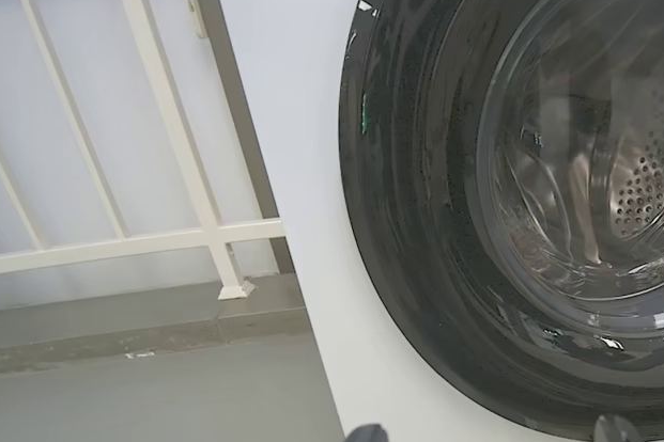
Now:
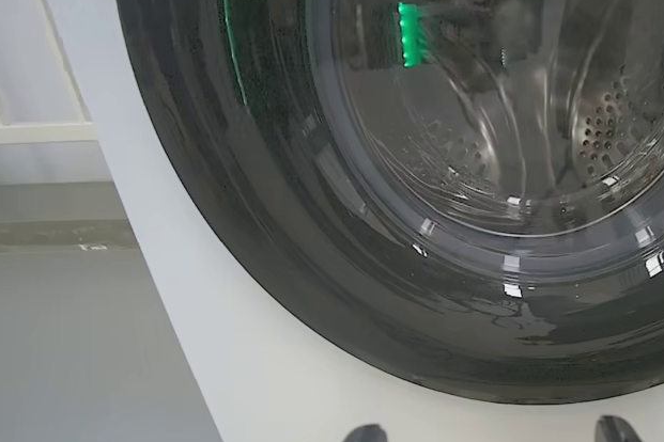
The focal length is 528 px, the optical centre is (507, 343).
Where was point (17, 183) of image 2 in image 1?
[52, 301]
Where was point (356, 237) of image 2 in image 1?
[505, 315]
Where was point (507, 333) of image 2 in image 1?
[630, 380]
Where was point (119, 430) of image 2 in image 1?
out of view
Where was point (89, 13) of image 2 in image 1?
[295, 158]
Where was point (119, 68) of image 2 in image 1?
[315, 200]
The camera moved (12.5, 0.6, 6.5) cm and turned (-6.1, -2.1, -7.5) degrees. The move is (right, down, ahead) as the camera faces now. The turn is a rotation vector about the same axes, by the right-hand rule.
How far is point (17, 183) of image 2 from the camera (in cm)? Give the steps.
Match in image 1: (52, 301)
Lens distortion: too large to triangulate
Depth by eye ≈ 115.0 cm
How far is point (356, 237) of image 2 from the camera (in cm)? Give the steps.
Match in image 1: (505, 315)
Lens distortion: small
Corrected for the turn = (505, 315) rotated by (6.1, 2.1, 7.5) degrees = (532, 259)
Disparity in x = 532 − 356 = 176 px
Pixels from centre = 532 − 507 = 25 px
Depth = (focal length × move right − pixels from centre × move ahead) ÷ disparity = (528 × 12.5 − 25 × 6.5) ÷ 176 = (6600 − 162.5) ÷ 176 = 6437.5 ÷ 176 = 36.6 cm
